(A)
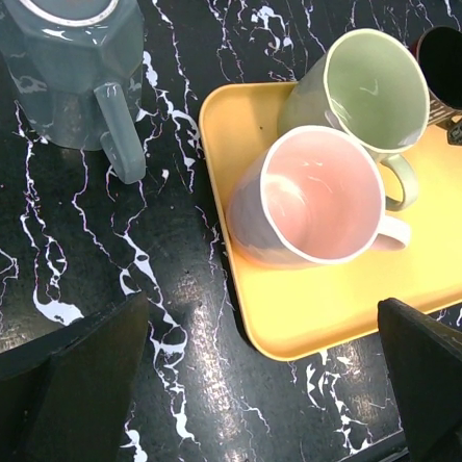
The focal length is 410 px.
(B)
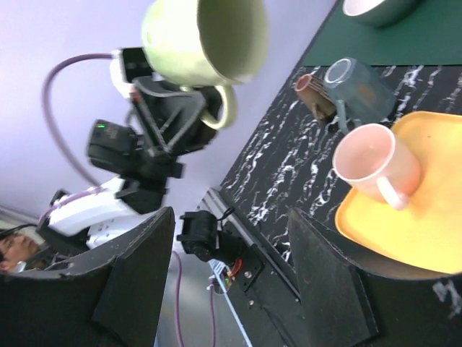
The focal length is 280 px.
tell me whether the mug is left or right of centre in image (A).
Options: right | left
right
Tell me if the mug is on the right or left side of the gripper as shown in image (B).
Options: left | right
right
